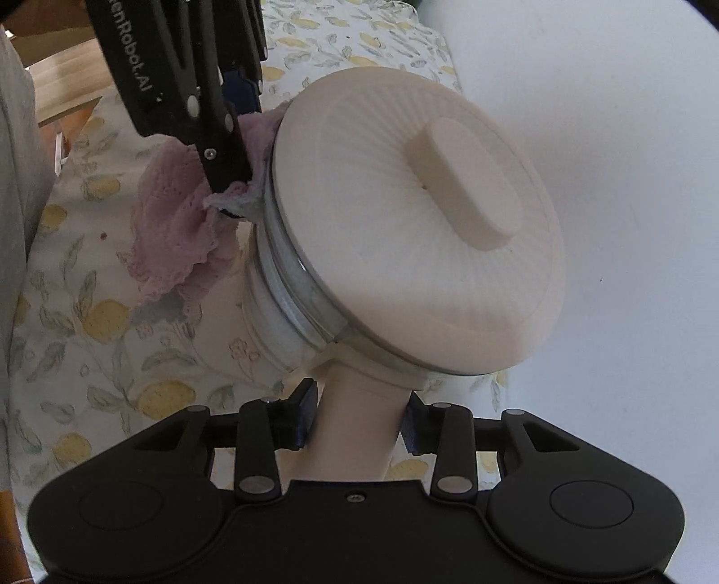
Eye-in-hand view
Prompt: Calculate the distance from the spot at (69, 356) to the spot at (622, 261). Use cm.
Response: 49.3 centimetres

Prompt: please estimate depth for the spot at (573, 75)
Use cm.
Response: 27.9 centimetres

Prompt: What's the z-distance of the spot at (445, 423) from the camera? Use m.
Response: 0.088 metres

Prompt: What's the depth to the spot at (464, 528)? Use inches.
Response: 1.7 inches

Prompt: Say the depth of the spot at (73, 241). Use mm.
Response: 207 millimetres

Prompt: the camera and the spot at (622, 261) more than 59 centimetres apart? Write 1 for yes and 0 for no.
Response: 0

